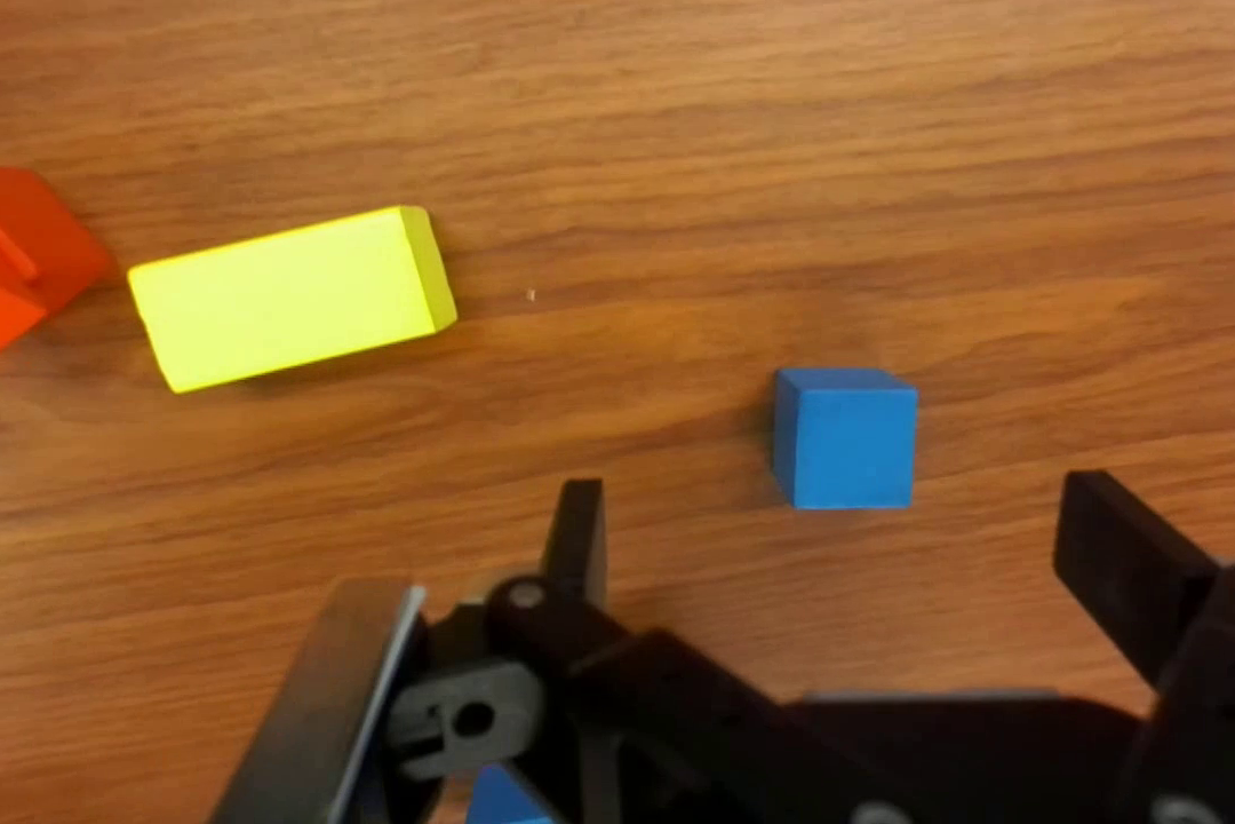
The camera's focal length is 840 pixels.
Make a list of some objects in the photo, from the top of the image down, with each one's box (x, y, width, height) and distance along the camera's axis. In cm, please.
1. yellow rectangular block: [128, 206, 329, 187]; 18.2 cm
2. blue block: [773, 369, 145, 140]; 19.1 cm

